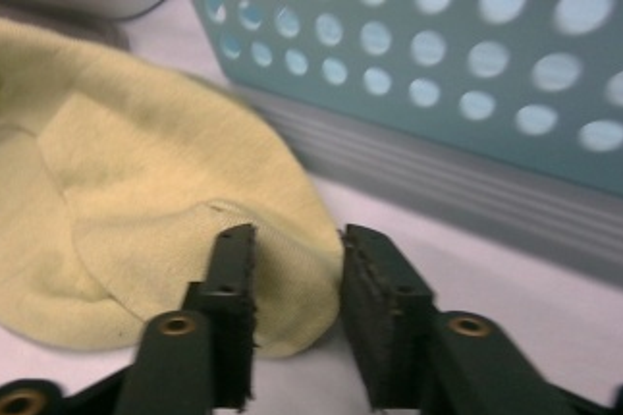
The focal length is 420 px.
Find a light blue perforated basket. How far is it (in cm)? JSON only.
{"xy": [527, 82], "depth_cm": 10.1}
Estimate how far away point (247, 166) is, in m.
0.127
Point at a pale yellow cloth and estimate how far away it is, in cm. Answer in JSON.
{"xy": [58, 190], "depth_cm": 15.9}
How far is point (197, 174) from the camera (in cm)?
13.6
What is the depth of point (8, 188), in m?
0.166
